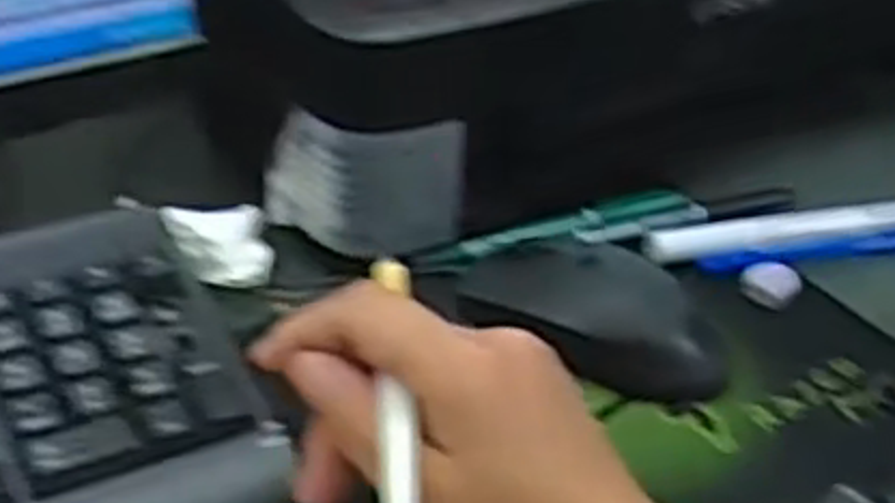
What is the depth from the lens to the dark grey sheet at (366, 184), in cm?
54.4
